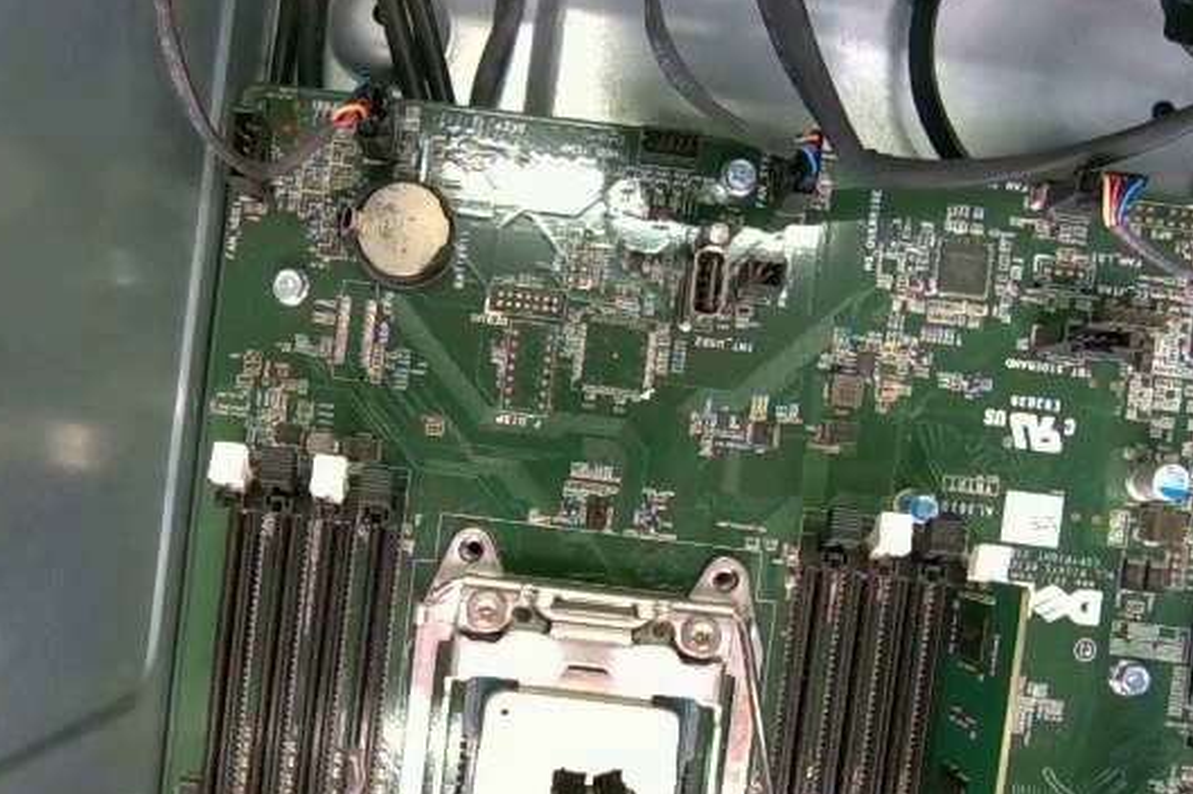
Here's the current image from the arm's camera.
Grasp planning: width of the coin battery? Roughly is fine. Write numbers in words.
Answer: two centimetres
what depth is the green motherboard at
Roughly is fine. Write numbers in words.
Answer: twenty centimetres
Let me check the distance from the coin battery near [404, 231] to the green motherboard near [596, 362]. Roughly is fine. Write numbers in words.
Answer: five centimetres
